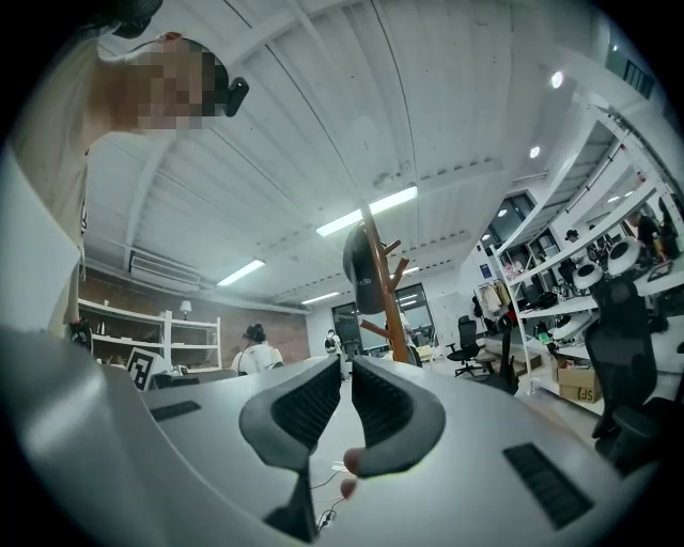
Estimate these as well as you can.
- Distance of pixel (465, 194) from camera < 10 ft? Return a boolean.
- true
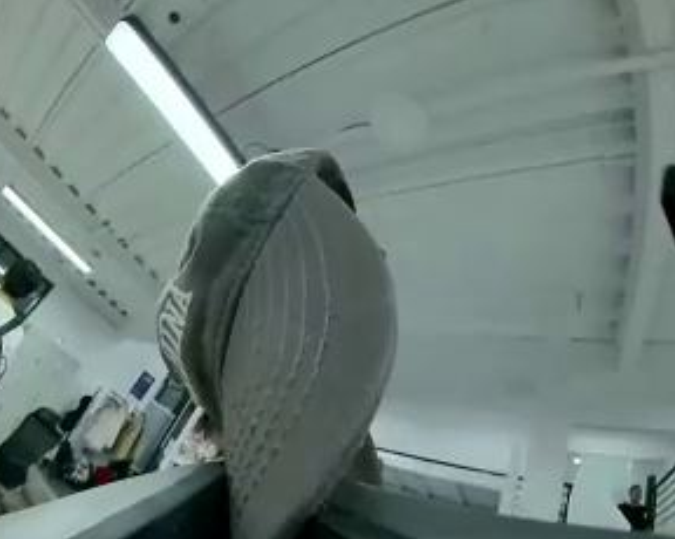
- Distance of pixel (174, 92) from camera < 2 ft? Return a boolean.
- false
